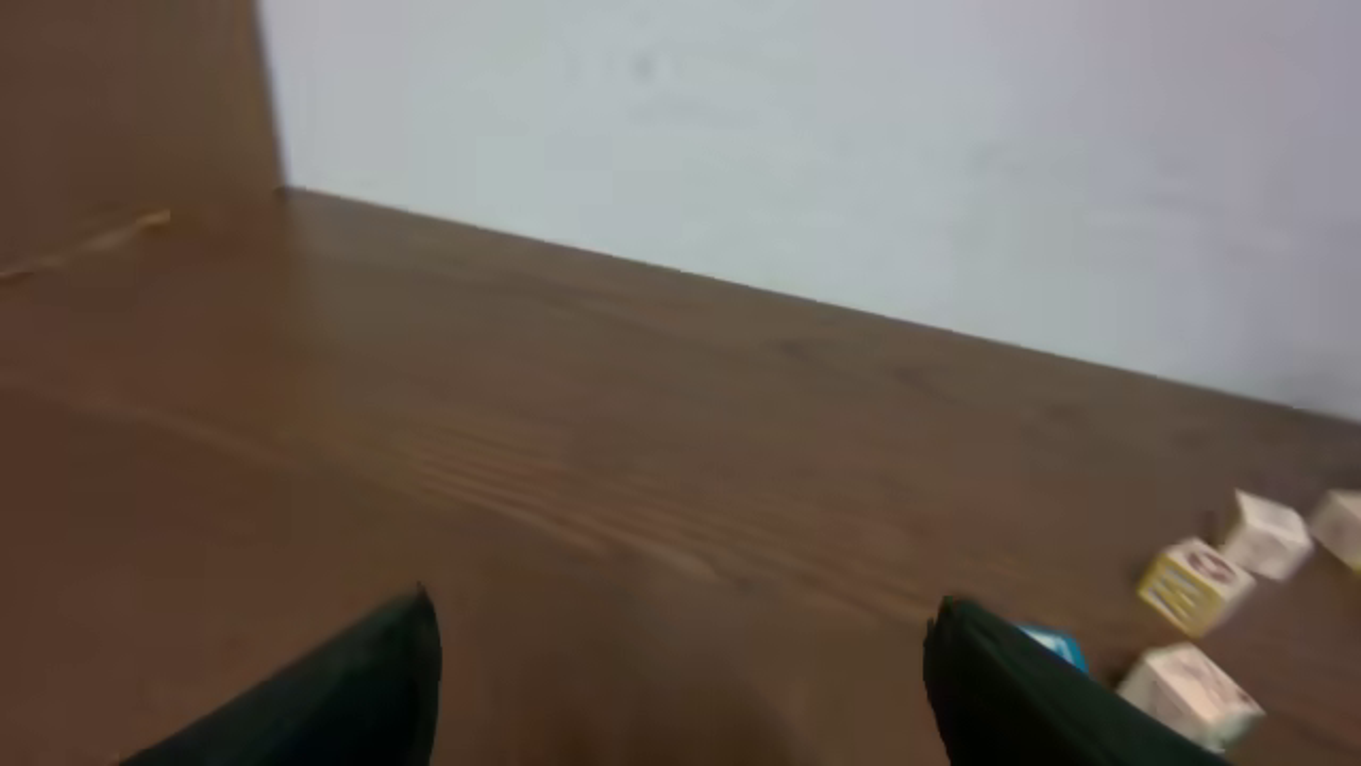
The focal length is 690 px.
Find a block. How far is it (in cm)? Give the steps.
Location: (1198, 586)
Edges: (1169, 620), (1218, 555)
Span in pixels = sqrt((1218 - 1169)^2 + (620 - 555)^2) = 81 px
True span ≈ 3.9 cm
Distance = focal length * true span / span in pixels = 690 * 3.9 / 81 = 33.2 cm
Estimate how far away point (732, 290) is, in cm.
61.2
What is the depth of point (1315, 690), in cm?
31.3
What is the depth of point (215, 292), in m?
0.489
